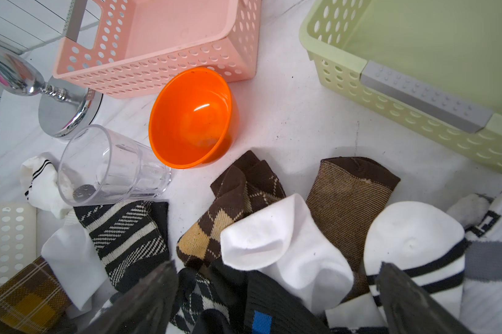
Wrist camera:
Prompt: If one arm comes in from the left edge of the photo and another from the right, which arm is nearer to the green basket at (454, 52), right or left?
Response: right

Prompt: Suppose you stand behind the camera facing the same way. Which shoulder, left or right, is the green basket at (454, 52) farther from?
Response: left

